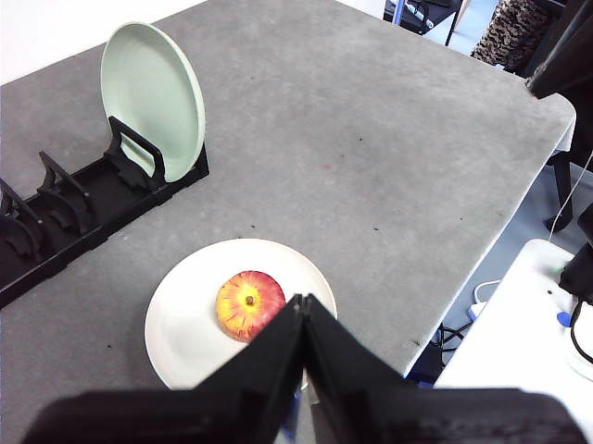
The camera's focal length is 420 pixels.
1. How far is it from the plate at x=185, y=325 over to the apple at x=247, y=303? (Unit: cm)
7.0 cm
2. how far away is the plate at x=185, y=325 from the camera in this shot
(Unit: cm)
45.8 cm
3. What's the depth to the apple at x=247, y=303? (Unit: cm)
46.4 cm
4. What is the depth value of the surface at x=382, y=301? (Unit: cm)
50.0 cm
